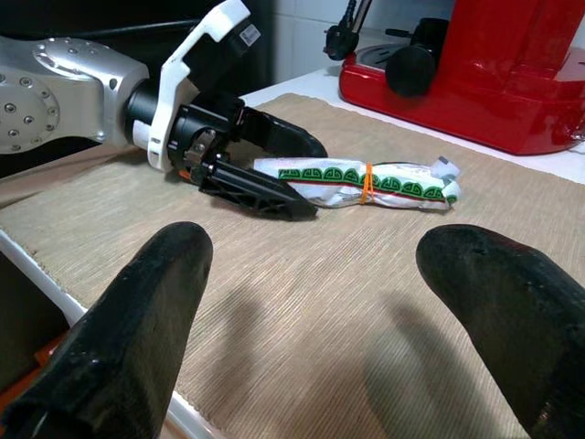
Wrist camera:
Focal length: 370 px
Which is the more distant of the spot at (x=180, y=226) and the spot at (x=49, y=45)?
the spot at (x=49, y=45)

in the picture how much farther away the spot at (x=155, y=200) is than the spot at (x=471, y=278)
about 6.2 in

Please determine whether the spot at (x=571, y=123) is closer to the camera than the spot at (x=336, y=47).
yes

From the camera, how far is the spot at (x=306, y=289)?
about 7.3 in

